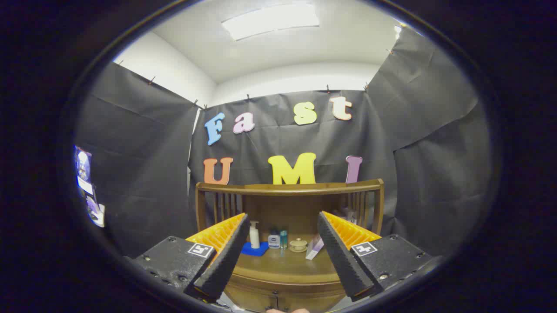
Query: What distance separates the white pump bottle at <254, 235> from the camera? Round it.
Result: Roughly 0.59 m.
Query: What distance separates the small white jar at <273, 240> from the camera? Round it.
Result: Roughly 0.60 m.
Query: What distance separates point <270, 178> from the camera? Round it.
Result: Roughly 1.00 m.
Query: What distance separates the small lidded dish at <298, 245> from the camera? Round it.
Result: Roughly 0.54 m.
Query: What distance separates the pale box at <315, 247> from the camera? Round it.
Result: Roughly 0.46 m.
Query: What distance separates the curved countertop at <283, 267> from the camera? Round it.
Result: Roughly 0.41 m.
